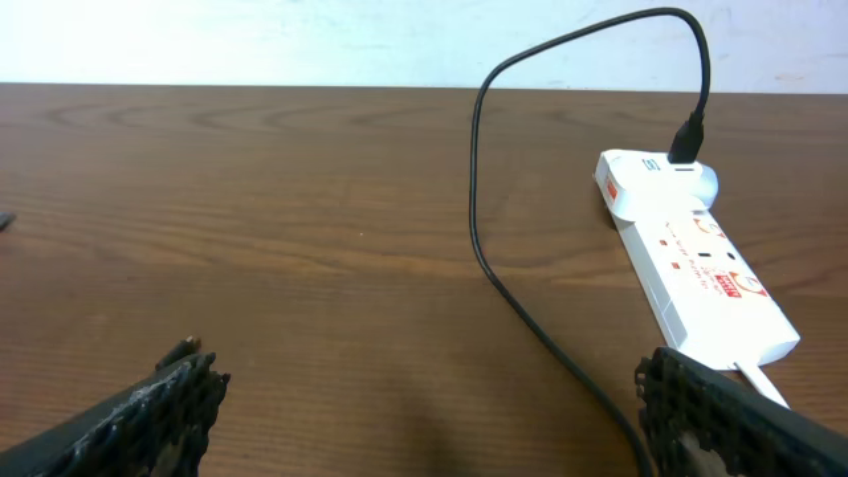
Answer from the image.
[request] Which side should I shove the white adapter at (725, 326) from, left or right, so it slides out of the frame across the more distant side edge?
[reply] right
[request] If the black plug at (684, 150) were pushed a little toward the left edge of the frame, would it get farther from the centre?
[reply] no
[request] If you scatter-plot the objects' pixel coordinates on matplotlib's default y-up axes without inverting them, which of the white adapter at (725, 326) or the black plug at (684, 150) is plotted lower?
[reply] the black plug
